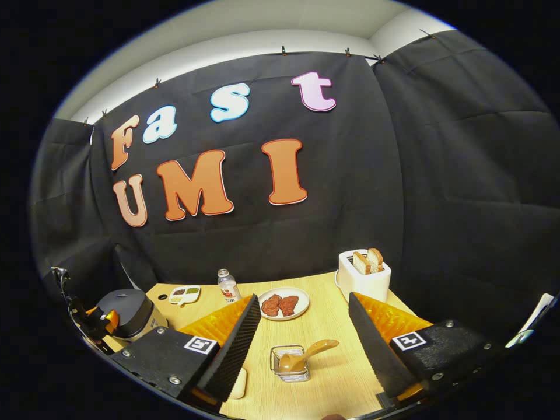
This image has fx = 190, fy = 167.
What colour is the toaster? The toaster is white.
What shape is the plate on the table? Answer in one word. Round
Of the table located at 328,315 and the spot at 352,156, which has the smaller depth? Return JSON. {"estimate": "table located at 328,315"}
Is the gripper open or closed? It is open.
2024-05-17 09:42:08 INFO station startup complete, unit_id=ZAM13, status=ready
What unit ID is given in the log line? The unit ID in the log line is ZAM13.
